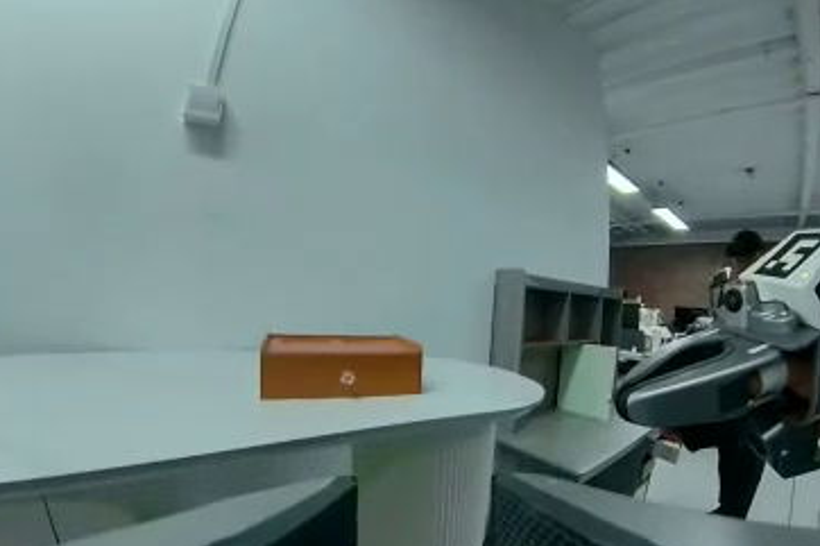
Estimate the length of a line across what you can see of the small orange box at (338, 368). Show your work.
Actual size ≈ 23.4 cm
Edge pixels: (261, 368), (420, 368)
Size in pixels = 420 - 261 = 159 px
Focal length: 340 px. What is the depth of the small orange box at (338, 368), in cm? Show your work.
Depth = focal length * actual size / size in pixels = 340 * 23.4 / 159 = 50.0 cm
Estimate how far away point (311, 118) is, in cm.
81.2
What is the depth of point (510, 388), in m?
0.597
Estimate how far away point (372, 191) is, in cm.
93.4
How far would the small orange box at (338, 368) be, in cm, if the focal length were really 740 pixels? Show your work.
Depth = focal length * actual size / size in pixels = 740 * 23.4 / 159 = 108.9 cm
